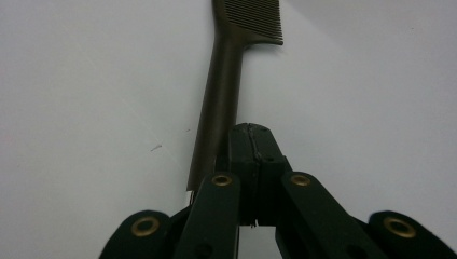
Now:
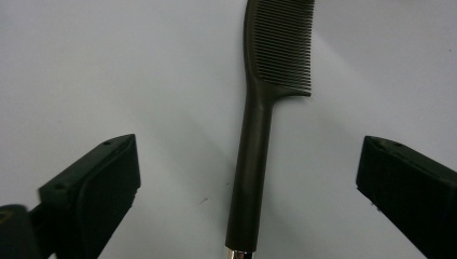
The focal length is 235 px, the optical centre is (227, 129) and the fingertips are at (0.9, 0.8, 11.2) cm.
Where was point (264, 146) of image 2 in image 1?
[233, 80]
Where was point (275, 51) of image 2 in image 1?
[246, 3]
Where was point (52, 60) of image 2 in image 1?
out of view
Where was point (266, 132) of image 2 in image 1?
[235, 67]
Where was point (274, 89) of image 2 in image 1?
[244, 33]
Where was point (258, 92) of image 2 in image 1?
[226, 32]
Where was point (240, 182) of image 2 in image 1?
[209, 112]
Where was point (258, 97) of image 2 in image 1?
[226, 37]
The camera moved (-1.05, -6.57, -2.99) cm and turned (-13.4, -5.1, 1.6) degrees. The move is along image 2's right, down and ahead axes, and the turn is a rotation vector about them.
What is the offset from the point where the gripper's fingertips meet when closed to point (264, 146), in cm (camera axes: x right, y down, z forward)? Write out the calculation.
Match in image 1: (233, 80)
Lens distortion: small
Without the rotation = (233, 80) rotated by (13.4, 5.1, -1.6) degrees = (253, 17)
Shift in y = 17 - 146 = -129 px
Pixels from centre = 17 - 129 = -112 px
Depth = (focal length * move down - pixels from centre * move ahead) / shift = (235 * (-6.57) - (-112) * (-2.99)) / (-129) = (-1543.95 - 334.88) / (-129) = -1878.83 / (-129) = 14.6 cm
Right of the camera = (x - centre x) * depth / focal length = (264 - 227) * 14.6 / 235 = 2.3 cm
Down from the camera = (y - centre y) * depth / focal length = (146 - 129) * 14.6 / 235 = 1.1 cm
From the fingertips = (right, down, depth) - fingertips = (2.3, 1.1, 14.6) - (0.9, 0.8, 11.2) = (1.4, 0.3, 3.4) cm
Between the fingers? no
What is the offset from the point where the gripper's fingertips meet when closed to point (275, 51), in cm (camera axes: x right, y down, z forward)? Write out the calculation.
Match in image 1: (246, 3)
Lens distortion: small
Without the rotation = (246, 3) rotated by (13.4, 5.1, -1.6) degrees = (268, -83)
Shift in y = -83 - 51 = -134 px
Pixels from centre = -83 - 129 = -212 px
Depth = (focal length * move down - pixels from centre * move ahead) / shift = (235 * (-6.57) - (-212) * (-2.99)) / (-134) = (-1543.95 - 633.88) / (-134) = -2177.83 / (-134) = 16.3 cm
Right of the camera = (x - centre x) * depth / focal length = (275 - 227) * 16.3 / 235 = 3.3 cm
Down from the camera = (y - centre y) * depth / focal length = (51 - 129) * 16.3 / 235 = -5.4 cm
From the fingertips = (right, down, depth) - fingertips = (3.3, -5.4, 16.3) - (0.9, 0.8, 11.2) = (2.4, -6.2, 5.1) cm
Between the fingers? no
